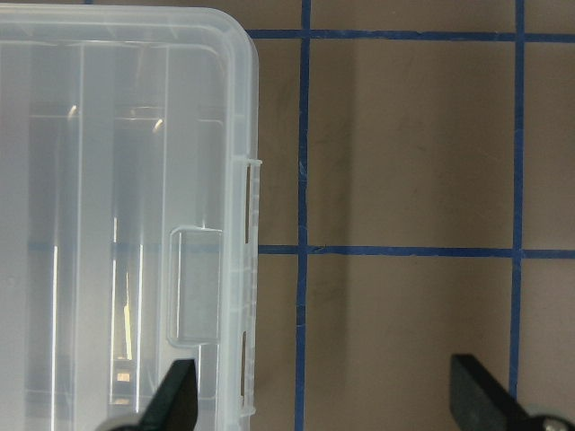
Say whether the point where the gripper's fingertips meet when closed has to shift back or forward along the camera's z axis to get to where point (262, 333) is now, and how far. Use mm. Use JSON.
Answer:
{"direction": "forward", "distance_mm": 302}

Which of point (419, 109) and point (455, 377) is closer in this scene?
point (455, 377)

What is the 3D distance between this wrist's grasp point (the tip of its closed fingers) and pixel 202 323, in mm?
311

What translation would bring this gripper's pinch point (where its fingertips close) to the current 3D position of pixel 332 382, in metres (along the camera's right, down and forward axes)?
(0.036, 0.128, 0.303)

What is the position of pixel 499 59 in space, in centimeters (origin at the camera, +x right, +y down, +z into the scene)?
(23.0, -17.1, 45.7)

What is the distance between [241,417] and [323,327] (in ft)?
0.57

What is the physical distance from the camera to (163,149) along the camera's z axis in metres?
0.44

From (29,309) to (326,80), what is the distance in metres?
0.40

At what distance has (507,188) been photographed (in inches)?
18.12

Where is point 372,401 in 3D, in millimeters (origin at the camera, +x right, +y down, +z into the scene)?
(92, 207, 464)

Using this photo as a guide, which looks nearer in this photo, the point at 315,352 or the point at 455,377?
the point at 455,377

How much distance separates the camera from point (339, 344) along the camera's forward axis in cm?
46.3

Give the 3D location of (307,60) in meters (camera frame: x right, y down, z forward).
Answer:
(0.020, -0.170, 0.458)

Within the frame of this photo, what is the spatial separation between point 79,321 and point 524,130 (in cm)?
52.5

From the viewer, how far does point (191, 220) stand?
1.456 feet

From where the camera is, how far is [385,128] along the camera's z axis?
0.46 m

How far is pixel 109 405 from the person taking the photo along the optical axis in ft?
1.47

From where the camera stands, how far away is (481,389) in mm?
121

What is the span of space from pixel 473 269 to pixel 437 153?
13.4cm

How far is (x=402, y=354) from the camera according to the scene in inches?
18.24

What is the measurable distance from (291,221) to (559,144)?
1.009 ft

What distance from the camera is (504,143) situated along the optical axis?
0.46m

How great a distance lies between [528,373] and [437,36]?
0.39 metres

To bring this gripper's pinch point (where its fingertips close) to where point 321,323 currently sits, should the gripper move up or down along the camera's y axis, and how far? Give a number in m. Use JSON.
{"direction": "down", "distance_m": 0.062}

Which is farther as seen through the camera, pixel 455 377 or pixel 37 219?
pixel 37 219
